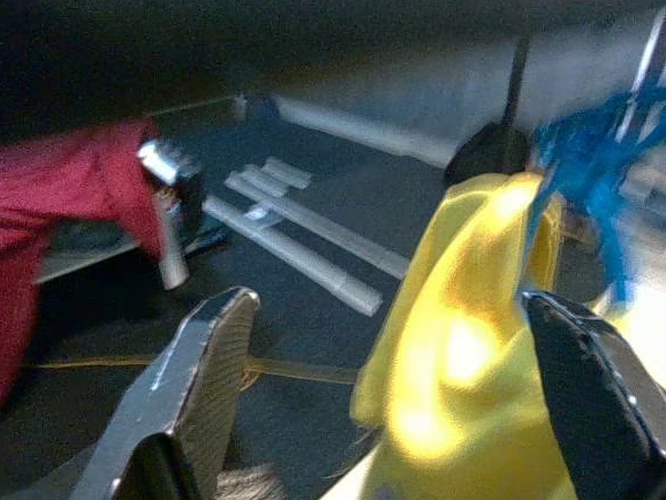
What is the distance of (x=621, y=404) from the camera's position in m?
0.072

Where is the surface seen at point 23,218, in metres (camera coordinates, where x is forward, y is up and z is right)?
(0.942, 0.063, -0.610)

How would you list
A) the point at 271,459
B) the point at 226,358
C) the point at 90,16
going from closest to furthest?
the point at 90,16
the point at 226,358
the point at 271,459

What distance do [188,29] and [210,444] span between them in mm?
68

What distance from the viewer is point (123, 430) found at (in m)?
0.069

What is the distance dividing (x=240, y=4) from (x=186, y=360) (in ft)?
0.196

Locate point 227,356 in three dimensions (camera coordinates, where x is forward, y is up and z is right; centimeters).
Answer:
(9.1, -2.0, -2.0)

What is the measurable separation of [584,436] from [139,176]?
1137mm

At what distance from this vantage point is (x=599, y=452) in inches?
2.95

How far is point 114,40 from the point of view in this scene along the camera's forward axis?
0.227 ft

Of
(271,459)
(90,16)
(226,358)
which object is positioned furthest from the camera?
(271,459)

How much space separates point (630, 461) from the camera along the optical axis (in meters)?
0.068

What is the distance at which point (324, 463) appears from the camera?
929 mm

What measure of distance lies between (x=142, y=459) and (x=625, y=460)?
0.071 meters

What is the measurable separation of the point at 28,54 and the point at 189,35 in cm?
2.3

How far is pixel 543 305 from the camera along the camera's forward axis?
0.331 ft

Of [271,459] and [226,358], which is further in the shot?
[271,459]

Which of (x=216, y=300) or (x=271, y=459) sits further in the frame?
(x=271, y=459)

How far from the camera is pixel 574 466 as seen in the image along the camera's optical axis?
0.082 m

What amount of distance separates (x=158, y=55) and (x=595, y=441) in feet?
0.320

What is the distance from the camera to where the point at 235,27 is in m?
0.080

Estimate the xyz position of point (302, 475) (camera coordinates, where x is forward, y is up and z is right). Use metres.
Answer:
(0.908, -0.432, -0.058)

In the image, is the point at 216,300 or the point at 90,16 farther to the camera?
the point at 216,300
